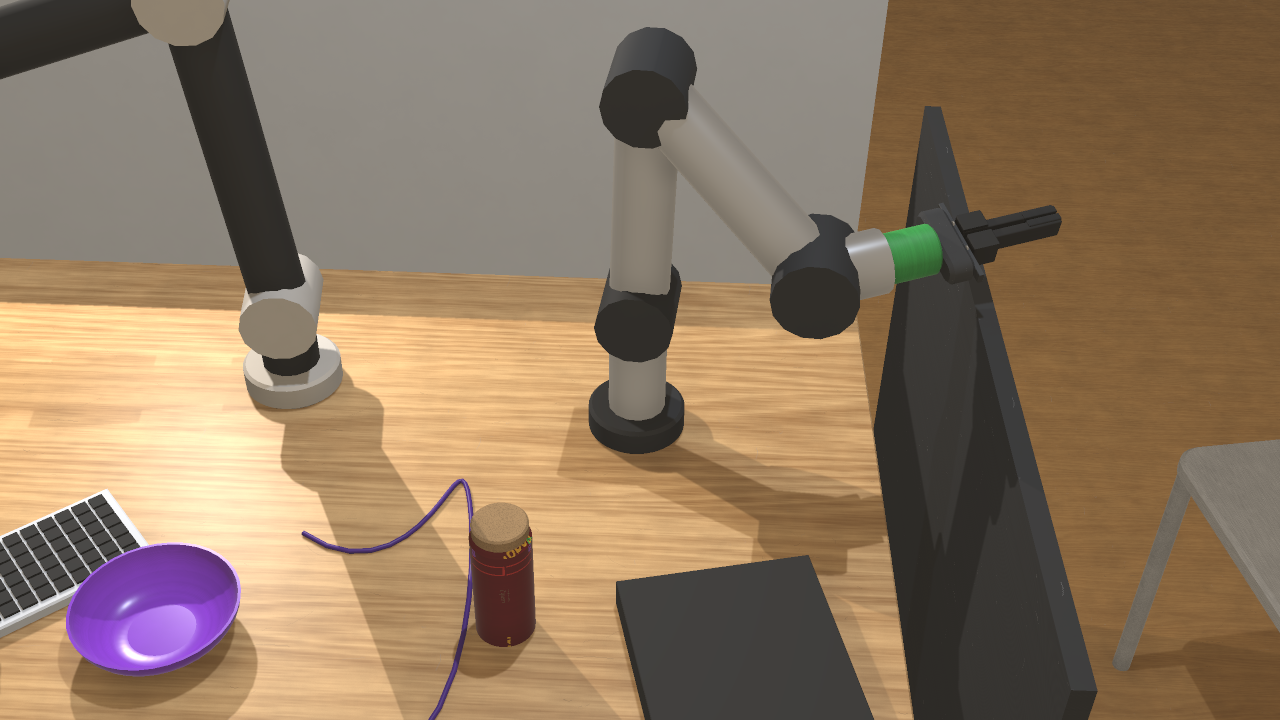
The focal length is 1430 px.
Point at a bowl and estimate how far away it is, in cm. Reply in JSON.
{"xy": [154, 609], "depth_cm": 147.5}
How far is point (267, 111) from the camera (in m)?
1.918
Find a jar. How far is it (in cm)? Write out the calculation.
Position in the image: (502, 574)
Edge pixels: (472, 576), (533, 573)
Size in the image = √((533 − 472)² + (576 − 573)²) = 61 px
Physical size ≈ 5.9 cm
Distance = focal length × physical size ÷ size in the image = 1430 × 5.9 ÷ 61 = 138.3 cm
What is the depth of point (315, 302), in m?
1.683
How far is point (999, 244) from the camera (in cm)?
143.4
